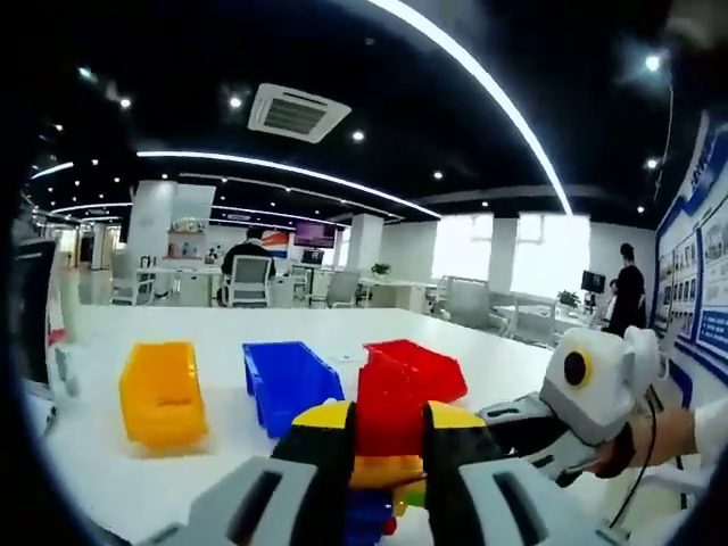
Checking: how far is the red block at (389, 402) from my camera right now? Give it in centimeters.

11

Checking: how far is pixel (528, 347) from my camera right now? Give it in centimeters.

80

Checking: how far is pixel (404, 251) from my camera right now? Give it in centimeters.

587

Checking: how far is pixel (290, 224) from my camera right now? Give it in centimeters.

540

